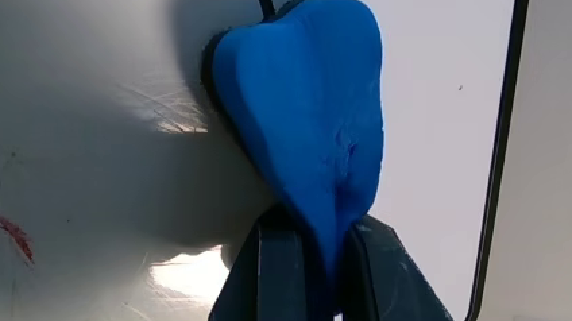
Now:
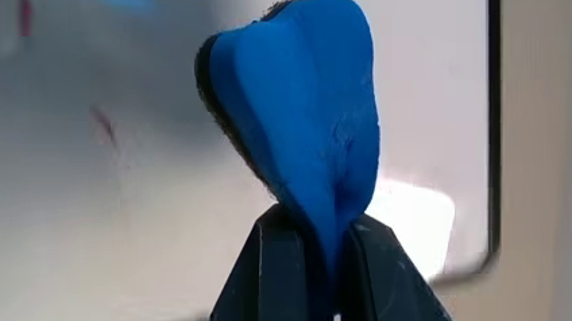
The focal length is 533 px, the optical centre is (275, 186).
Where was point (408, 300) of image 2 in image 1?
on the gripper
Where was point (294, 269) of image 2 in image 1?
on the gripper
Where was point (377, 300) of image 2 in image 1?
on the gripper
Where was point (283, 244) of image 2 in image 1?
on the gripper
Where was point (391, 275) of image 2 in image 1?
on the gripper
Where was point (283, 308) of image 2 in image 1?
on the gripper
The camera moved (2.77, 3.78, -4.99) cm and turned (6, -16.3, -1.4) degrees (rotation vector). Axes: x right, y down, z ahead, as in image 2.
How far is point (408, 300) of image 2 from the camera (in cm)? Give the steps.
In image 1: it moves with the camera, so can't triangulate
Depth by eye ≈ 9.1 cm
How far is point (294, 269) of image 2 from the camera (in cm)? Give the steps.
In image 1: it moves with the camera, so can't triangulate
Depth by eye ≈ 9.5 cm
